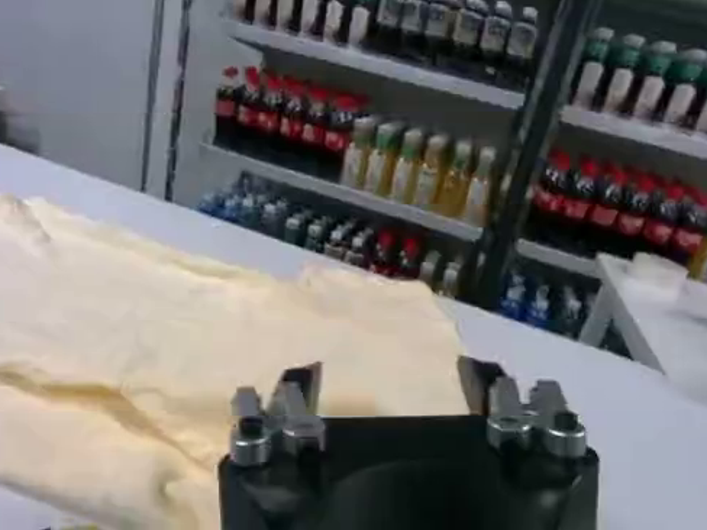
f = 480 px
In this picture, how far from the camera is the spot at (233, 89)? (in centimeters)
144 centimeters.
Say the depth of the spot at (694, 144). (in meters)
1.10 meters.
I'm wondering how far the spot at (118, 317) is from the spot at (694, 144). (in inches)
50 inches.
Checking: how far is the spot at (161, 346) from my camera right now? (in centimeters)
38 centimeters.
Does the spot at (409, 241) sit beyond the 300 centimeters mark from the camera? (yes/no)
No.
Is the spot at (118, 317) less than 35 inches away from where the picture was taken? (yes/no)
Yes.
